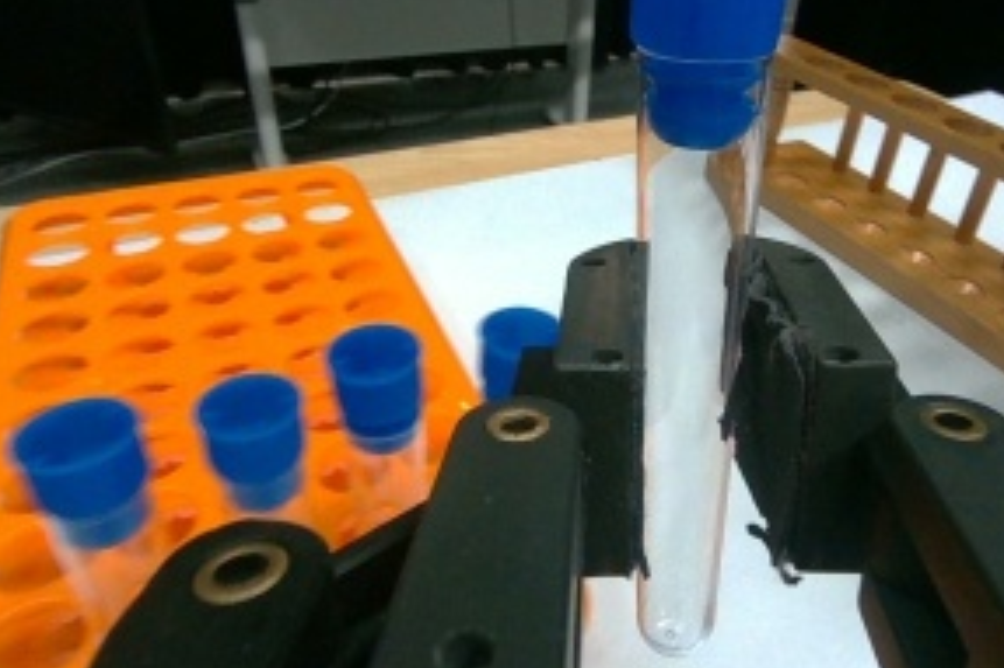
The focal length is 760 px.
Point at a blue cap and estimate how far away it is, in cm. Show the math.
Position in the image: (376, 351)
Opposite edges: (376, 327), (376, 452)
Apparent span = 452 - 327 = 125 px
Physical span ~ 2.2 cm
Depth = focal length * physical span / apparent span = 760 * 2.2 / 125 = 13.4 cm
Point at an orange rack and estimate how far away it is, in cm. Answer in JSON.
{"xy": [173, 288], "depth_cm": 25.0}
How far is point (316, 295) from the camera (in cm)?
25.4
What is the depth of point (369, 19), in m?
1.64
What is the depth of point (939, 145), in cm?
33.8
